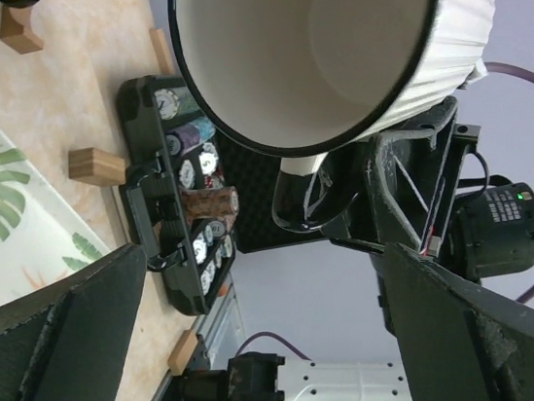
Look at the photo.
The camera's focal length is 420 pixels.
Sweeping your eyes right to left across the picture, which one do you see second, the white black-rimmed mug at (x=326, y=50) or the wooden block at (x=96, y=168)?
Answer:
the wooden block
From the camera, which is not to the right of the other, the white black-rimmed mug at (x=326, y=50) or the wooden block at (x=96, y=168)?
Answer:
the wooden block
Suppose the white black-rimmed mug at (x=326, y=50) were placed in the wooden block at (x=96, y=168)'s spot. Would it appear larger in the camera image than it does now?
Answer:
no
